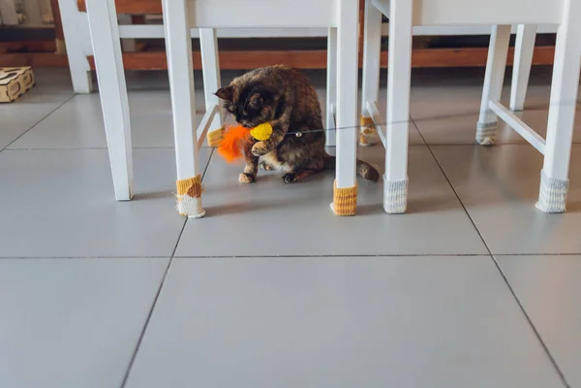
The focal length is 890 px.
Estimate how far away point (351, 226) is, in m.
1.925
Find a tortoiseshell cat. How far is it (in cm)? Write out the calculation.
Pixel: (285, 117)
Opposite edges: (240, 77), (370, 179)
Apparent size = √((370 − 240)² + (179 − 77)²) = 165 px
Real size ≈ 38.5 cm
Depth = focal length × real size ÷ apparent size = 890 × 38.5 ÷ 165 = 207.7 cm
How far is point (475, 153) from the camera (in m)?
2.337
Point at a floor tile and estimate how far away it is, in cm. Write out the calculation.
Pixel: (316, 221)
Opposite edges: (188, 224), (467, 218)
Apparent size = √((467 − 188)² + (224 − 218)²) = 279 px
Real size ≈ 61.0 cm
Depth = focal length × real size ÷ apparent size = 890 × 61.0 ÷ 279 = 194.6 cm
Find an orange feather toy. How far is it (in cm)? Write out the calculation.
Pixel: (233, 143)
Opposite edges: (226, 160), (241, 126)
Apparent size = √((241 − 226)² + (160 − 126)²) = 37 px
Real size ≈ 8.9 cm
Depth = focal length × real size ÷ apparent size = 890 × 8.9 ÷ 37 = 214.1 cm
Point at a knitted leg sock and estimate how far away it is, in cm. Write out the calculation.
Pixel: (190, 197)
Opposite edges: (189, 178), (192, 217)
Apparent size = √((192 − 189)² + (217 − 178)²) = 39 px
Real size ≈ 8.5 cm
Depth = focal length × real size ÷ apparent size = 890 × 8.5 ÷ 39 = 194.0 cm
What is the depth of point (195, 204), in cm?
196.4
